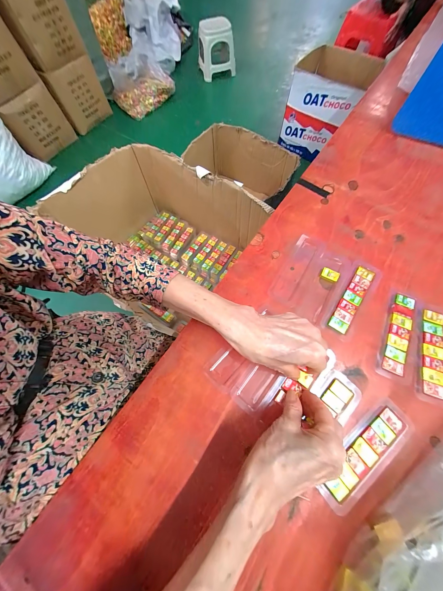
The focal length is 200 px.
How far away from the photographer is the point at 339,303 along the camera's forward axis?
12.09 inches

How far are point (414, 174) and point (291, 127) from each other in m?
1.406

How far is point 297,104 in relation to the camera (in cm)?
135.1

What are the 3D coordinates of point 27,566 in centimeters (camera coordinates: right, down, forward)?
(-21.1, 29.3, 21.7)

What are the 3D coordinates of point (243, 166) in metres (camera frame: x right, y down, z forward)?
(0.134, -0.796, 1.240)

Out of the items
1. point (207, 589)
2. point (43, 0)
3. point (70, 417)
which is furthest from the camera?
point (43, 0)

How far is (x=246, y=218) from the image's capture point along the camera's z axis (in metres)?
0.569

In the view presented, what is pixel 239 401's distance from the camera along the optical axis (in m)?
0.266

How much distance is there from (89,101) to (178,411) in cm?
228.7

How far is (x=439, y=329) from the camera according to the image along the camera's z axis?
288mm

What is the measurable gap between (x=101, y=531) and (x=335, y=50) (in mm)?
2330

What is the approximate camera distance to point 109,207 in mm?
654

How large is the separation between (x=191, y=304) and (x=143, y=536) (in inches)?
10.23

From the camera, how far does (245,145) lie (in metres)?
1.150

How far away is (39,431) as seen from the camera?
23.7 cm

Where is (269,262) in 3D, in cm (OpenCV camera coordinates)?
(8.3, -5.6, 34.6)

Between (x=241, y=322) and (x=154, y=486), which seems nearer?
(x=241, y=322)

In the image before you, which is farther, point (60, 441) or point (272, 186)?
point (272, 186)

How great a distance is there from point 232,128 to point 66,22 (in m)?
1.175

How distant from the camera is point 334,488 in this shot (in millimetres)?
226

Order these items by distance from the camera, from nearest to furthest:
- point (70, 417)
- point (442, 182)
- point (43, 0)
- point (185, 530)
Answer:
point (185, 530), point (70, 417), point (442, 182), point (43, 0)

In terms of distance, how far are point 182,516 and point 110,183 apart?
767 millimetres

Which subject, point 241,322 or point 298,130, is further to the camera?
point 298,130
